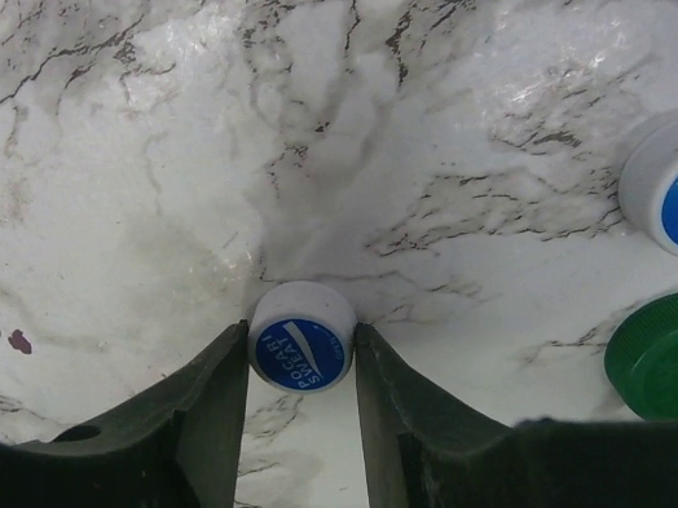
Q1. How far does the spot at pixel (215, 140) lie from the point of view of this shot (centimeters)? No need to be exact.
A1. ~13 centimeters.

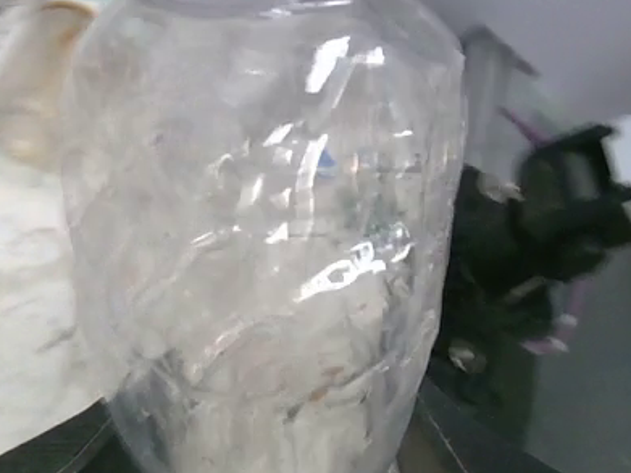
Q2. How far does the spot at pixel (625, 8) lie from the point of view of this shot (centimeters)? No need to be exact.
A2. ~66 centimeters.

